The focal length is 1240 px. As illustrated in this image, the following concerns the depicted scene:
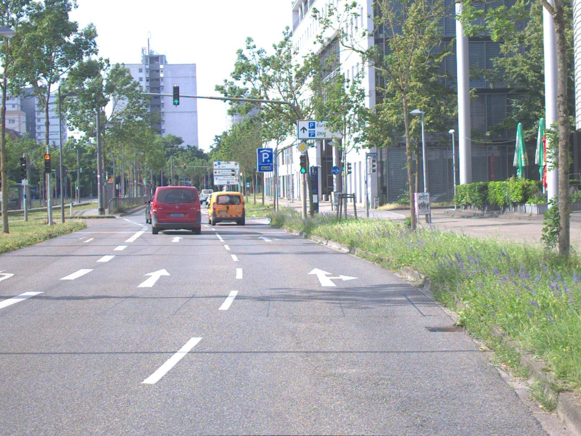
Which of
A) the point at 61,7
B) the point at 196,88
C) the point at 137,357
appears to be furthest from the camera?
the point at 196,88

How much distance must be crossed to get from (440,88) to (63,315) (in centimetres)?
6297

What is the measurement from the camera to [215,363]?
10.8 meters

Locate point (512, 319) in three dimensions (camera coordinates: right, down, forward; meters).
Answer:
(2.20, 1.00, 12.36)

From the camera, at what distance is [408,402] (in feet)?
28.3

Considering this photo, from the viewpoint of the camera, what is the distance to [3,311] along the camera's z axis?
49.4 ft

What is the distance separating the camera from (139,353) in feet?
36.9

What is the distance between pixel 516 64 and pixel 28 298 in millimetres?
64212

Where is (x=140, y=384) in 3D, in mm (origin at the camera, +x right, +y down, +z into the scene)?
(-1141, 1262, 9473)

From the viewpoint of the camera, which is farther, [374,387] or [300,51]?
[300,51]

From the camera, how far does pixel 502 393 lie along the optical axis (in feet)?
29.7

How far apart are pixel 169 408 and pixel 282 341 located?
3822 millimetres

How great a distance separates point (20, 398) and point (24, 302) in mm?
7565

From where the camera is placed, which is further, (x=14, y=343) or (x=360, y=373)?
(x=14, y=343)

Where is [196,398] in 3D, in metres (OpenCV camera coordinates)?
(-0.67, 1.28, 8.89)

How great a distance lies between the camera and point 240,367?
10.5 metres

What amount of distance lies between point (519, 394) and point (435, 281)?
35.7ft

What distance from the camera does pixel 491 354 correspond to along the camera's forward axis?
444 inches

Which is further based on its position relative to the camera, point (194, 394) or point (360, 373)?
point (360, 373)

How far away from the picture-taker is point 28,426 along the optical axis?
7.82 metres

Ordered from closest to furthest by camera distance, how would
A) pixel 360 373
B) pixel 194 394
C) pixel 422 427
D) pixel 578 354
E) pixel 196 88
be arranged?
1. pixel 422 427
2. pixel 578 354
3. pixel 194 394
4. pixel 360 373
5. pixel 196 88

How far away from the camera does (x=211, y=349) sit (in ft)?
37.9

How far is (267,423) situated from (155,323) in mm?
5966
